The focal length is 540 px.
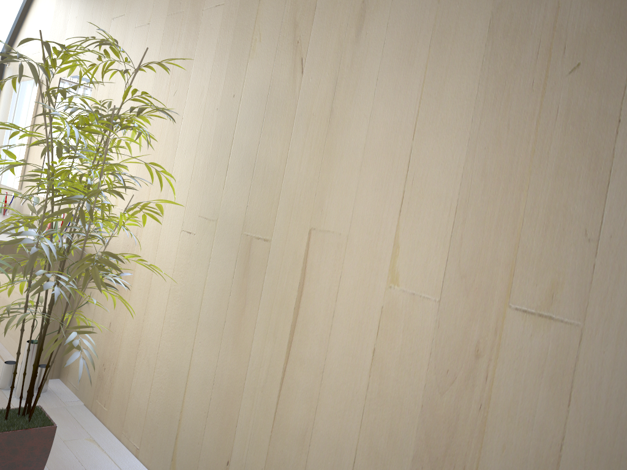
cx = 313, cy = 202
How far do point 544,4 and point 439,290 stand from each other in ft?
2.57

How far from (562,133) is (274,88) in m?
1.14

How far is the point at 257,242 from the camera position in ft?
6.71

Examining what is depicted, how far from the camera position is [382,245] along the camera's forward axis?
1623mm

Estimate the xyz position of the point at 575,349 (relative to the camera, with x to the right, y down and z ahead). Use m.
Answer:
(0.58, 0.33, 1.20)

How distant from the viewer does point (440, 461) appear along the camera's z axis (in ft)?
4.56

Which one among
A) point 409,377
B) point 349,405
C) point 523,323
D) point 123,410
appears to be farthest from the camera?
point 123,410

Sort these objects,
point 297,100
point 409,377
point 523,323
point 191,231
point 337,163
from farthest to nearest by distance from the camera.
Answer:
point 191,231 > point 297,100 > point 337,163 > point 409,377 > point 523,323

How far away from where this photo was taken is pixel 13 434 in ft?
6.28

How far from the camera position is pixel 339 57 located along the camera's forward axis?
1.87m

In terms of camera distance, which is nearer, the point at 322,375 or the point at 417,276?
the point at 417,276

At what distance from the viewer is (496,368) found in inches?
52.0

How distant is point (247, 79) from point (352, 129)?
67 centimetres

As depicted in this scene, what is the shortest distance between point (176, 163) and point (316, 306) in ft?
3.78

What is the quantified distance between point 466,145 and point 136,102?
207cm

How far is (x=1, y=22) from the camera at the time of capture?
44.1 feet

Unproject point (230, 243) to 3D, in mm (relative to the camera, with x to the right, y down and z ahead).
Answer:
(-331, 165, 2164)

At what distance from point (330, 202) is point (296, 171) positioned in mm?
216

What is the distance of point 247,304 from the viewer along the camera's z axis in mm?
2033

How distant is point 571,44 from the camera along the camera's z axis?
1307 millimetres

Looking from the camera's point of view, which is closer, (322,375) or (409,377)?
(409,377)

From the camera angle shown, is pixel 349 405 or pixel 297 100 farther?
pixel 297 100

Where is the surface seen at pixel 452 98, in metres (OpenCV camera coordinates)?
(0.39, -0.29, 1.52)
